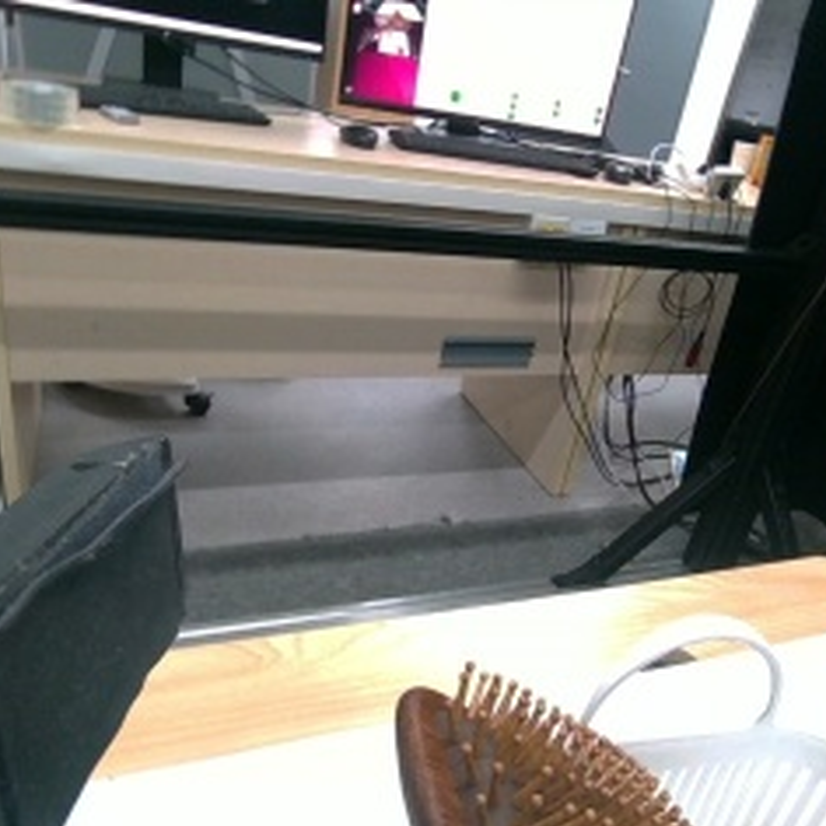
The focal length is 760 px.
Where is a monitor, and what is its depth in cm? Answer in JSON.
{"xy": [474, 61], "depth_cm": 158.9}
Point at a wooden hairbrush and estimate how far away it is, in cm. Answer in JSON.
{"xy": [512, 775], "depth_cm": 20.4}
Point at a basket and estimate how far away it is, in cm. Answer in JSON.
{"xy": [761, 782], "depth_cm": 31.4}
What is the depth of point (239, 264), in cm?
130.8
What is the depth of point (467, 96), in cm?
162.2
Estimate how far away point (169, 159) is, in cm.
113.6
